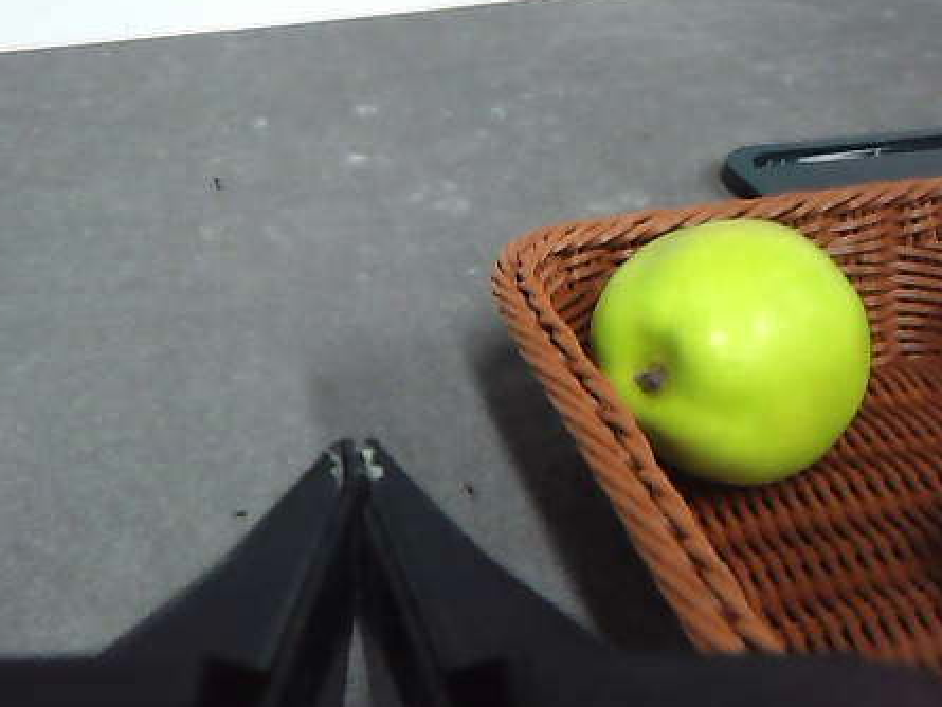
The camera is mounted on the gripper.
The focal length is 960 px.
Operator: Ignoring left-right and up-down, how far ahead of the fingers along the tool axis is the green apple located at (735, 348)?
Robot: The green apple located at (735, 348): 11.9 cm.
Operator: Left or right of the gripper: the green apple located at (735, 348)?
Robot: right
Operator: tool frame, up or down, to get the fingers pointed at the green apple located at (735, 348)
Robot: You'd move down.
